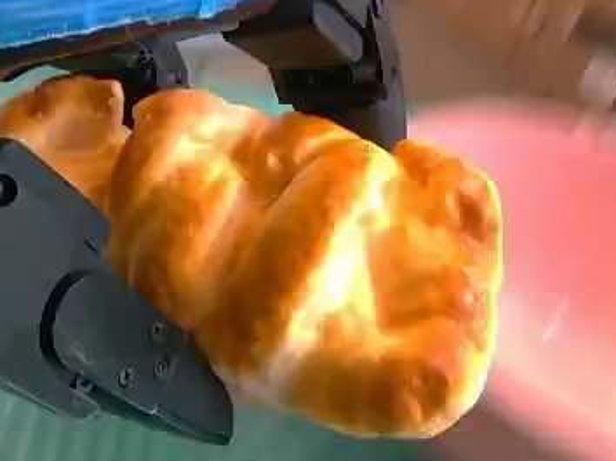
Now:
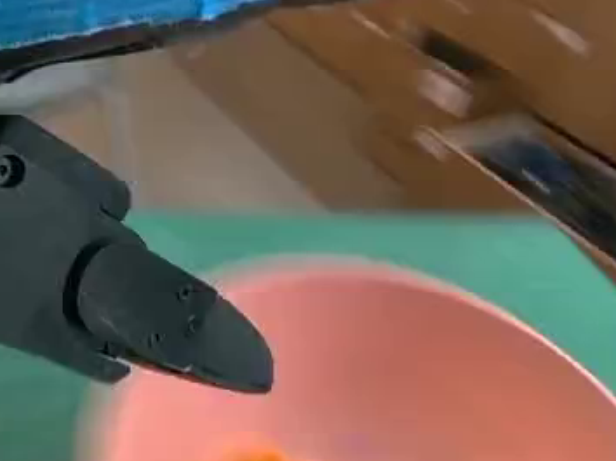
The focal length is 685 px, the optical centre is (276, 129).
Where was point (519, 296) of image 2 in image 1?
out of view
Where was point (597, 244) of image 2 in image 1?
out of view
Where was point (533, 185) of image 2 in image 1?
out of view
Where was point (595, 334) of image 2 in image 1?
out of view
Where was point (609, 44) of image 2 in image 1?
out of view
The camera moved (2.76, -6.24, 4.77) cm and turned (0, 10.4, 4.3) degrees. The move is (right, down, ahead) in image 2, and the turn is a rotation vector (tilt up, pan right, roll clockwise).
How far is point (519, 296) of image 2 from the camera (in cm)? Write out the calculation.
In image 1: out of view, so can't triangulate
Estimated depth ≈ 47.8 cm
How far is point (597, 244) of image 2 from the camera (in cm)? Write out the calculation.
In image 1: out of view, so can't triangulate
Estimated depth ≈ 139.5 cm
